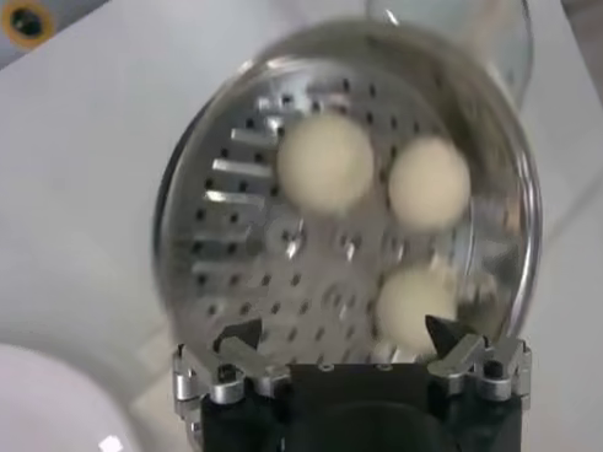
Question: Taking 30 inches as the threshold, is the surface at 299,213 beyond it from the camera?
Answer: no

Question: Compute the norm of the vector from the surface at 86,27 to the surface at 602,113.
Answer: 77.4 centimetres

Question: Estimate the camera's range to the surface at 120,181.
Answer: 40.9 centimetres

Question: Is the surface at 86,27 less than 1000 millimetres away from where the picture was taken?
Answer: yes

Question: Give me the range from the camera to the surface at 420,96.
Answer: 33.7 centimetres

